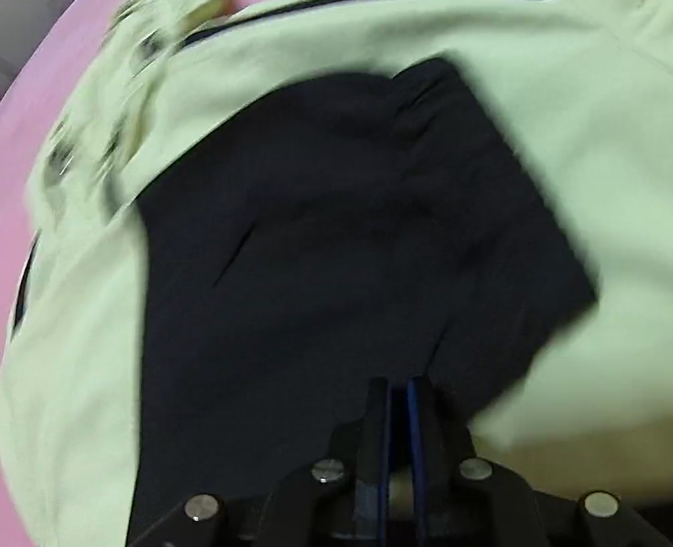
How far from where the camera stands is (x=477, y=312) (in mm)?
119

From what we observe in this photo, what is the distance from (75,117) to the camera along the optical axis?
0.30 meters

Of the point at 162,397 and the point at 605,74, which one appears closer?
the point at 605,74

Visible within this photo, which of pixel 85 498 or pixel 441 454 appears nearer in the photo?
pixel 441 454

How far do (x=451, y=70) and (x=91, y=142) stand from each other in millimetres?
267

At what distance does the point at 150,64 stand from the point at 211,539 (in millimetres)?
293

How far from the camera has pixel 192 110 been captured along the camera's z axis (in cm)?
19.9

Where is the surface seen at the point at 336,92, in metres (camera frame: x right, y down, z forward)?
(-0.002, -0.075, 0.159)

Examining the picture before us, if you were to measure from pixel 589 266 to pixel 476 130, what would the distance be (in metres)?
0.06

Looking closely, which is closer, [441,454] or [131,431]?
[441,454]

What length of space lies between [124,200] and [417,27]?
183 mm

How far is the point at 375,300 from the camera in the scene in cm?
13.4

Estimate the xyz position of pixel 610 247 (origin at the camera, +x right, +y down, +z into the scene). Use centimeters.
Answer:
(8.2, -0.8, 10.3)

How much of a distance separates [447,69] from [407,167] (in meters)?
0.04

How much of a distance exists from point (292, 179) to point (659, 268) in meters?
0.14

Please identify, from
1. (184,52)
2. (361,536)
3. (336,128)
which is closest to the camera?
(361,536)

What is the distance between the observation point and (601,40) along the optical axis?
11.2 cm

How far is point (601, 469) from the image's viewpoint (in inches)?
3.57

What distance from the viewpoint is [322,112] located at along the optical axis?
6.34 inches

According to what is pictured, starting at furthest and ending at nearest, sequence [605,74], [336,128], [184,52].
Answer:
1. [184,52]
2. [336,128]
3. [605,74]

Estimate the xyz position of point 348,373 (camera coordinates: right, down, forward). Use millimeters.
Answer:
(3, 33, 131)

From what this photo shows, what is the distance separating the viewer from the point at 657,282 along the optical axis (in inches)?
3.70

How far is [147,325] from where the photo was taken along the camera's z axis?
18.4cm
